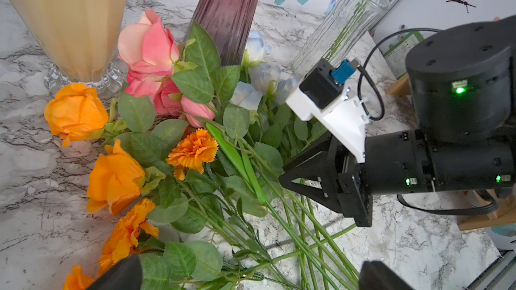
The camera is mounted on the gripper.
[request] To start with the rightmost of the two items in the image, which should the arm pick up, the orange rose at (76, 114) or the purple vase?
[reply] The purple vase
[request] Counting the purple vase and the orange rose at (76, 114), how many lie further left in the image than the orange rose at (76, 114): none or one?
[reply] None
